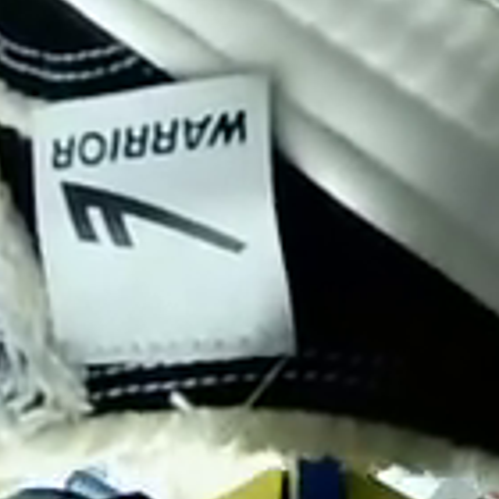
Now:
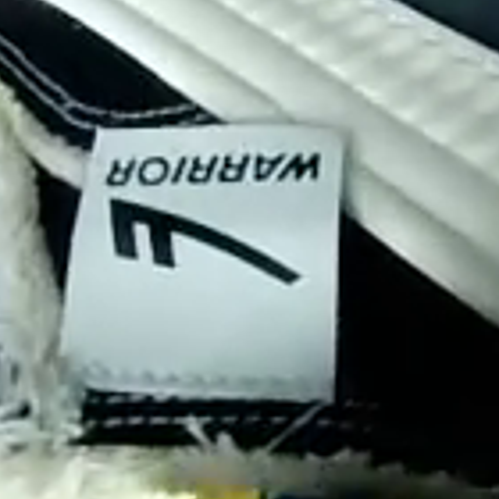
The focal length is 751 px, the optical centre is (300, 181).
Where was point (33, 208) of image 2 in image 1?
out of view
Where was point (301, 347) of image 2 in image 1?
[259, 310]
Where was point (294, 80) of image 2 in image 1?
[219, 6]
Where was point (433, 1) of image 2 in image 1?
out of view
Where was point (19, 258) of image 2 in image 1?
out of view
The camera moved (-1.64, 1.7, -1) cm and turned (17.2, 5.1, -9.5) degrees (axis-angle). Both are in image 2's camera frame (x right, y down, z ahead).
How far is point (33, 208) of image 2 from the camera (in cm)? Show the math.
In image 1: out of view, so can't triangulate
Depth ≈ 10.9 cm
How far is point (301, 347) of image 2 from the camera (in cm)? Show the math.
In image 1: (259, 310)
Lens distortion: small
Corrected for the turn = (259, 310) rotated by (-17.2, -5.1, 9.5) degrees = (140, 549)
Parallax in y = 549 - 347 = 202 px
Pixels from centre = 549 - 181 = 368 px
Depth = (focal length · move down - pixels from centre · move ahead) / parallax = (751 · 1.7 - 368 · (-1)) / 202 = (1276.7 - (-368)) / 202 = 1644.7 / 202 = 8.1 cm
